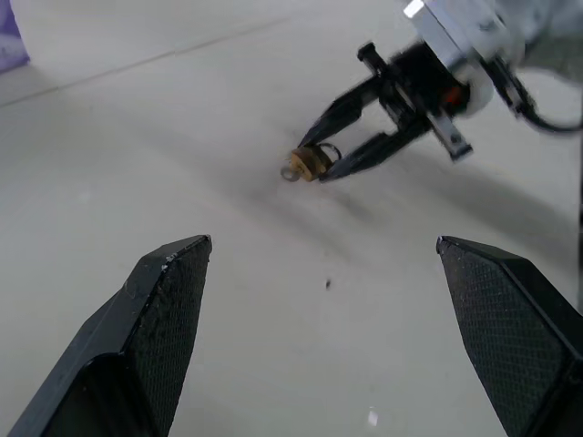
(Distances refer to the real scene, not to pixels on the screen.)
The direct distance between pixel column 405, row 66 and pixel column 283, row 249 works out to 14cm.
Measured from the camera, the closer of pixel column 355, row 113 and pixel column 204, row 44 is pixel column 355, row 113.
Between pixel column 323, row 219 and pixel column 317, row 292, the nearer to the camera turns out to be pixel column 317, row 292.
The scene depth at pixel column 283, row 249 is 22cm.
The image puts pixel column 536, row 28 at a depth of 21cm.
